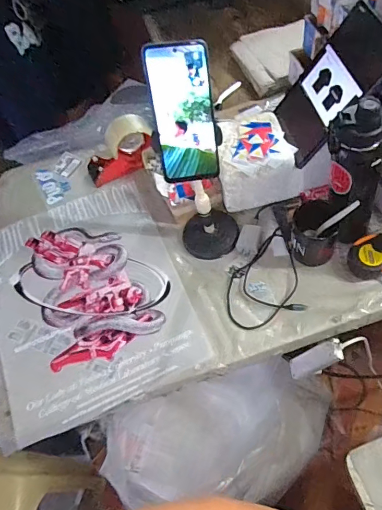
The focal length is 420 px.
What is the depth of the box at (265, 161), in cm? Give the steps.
Edge pixels: (260, 112), (260, 206)
Physical size parallel to the image plane ~ 18.7 cm
Size in pixels = 206 - 112 = 94 px
Distance = focal length * physical size / size in pixels = 420 * 18.7 / 94 = 83.6 cm
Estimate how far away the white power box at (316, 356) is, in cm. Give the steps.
Edge pixels: (290, 373), (342, 345)
Physical size parallel to the image plane ~ 11.3 cm
Size in pixels = sqrt((342 - 290)**2 + (373 - 345)**2) = 59 px
Distance = focal length * physical size / size in pixels = 420 * 11.3 / 59 = 80.4 cm
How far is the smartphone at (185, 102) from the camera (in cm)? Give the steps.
Edge pixels: (173, 42), (190, 180)
Physical size parallel to the image plane ~ 17.5 cm
Size in pixels = sqrt((190 - 173)**2 + (180 - 42)**2) = 139 px
Distance = focal length * physical size / size in pixels = 420 * 17.5 / 139 = 52.9 cm
